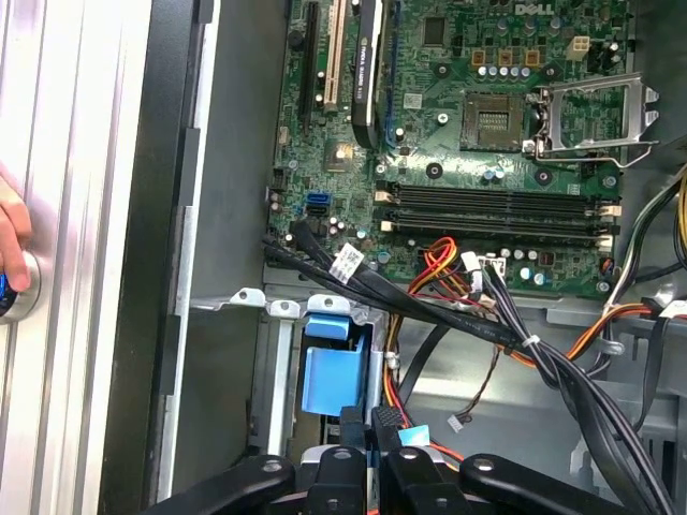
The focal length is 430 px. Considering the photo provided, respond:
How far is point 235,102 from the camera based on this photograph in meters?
0.235

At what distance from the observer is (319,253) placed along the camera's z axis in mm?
251

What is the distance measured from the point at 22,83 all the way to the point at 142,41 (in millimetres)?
121

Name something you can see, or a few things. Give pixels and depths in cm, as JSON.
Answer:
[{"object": "bare motherboard", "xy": [471, 138], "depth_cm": 30.3}]

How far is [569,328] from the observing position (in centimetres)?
29.6

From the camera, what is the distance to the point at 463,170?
305 mm

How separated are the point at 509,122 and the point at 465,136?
0.104 feet

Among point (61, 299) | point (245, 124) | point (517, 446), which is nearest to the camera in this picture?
point (245, 124)

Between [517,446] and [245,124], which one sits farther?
[517,446]

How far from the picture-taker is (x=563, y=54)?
0.297 meters

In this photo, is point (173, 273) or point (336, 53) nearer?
point (173, 273)

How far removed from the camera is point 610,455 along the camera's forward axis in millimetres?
190

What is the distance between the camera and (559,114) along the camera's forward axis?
291 millimetres

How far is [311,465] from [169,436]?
84mm

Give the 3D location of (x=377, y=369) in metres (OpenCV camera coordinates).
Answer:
(0.015, 0.045, 0.179)

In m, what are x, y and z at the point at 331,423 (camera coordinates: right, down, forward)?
(-0.004, 0.066, 0.175)

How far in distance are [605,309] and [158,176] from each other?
0.272 m

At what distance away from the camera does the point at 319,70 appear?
0.318 metres
